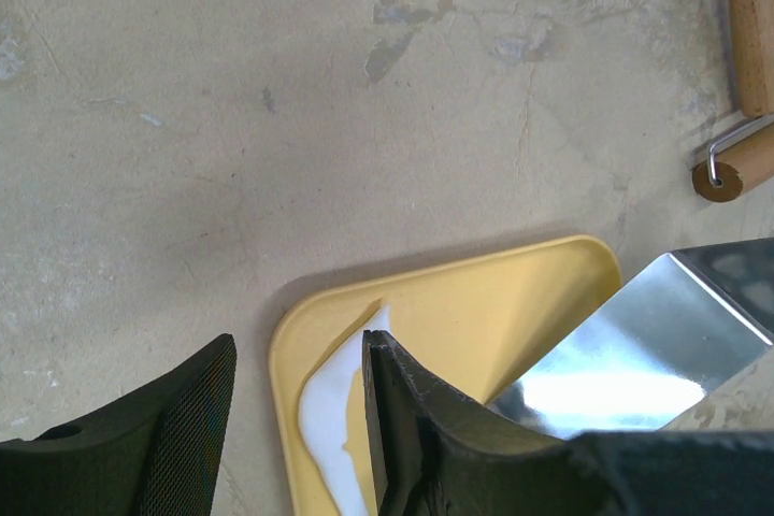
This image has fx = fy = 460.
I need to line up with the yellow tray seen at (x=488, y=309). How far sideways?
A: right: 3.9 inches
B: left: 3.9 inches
A
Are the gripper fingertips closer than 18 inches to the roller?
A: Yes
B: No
A
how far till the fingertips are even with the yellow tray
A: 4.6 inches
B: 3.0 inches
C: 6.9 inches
B
